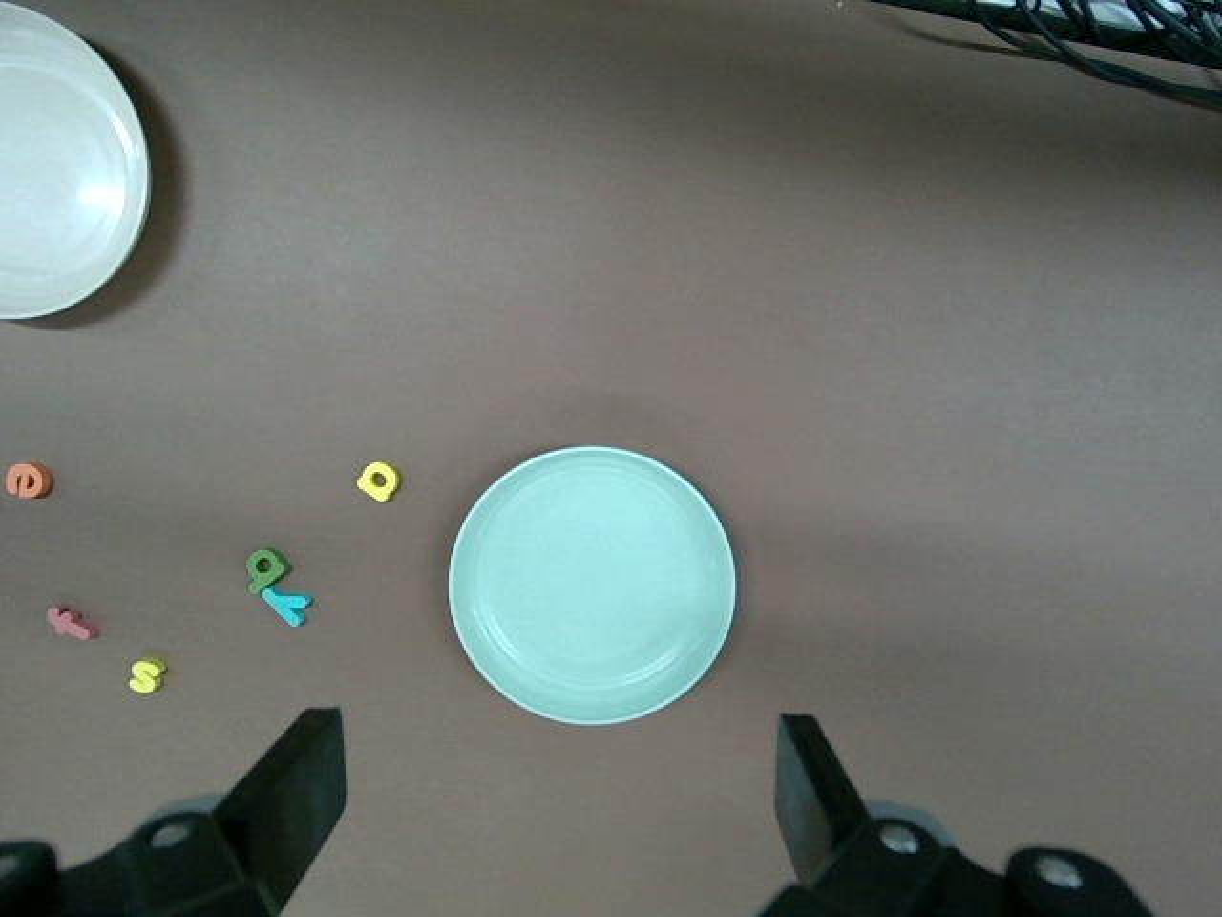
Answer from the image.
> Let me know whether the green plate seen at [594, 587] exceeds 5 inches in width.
Yes
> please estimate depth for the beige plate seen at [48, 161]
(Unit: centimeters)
49.9 centimeters
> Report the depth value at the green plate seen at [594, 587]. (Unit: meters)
0.535 meters
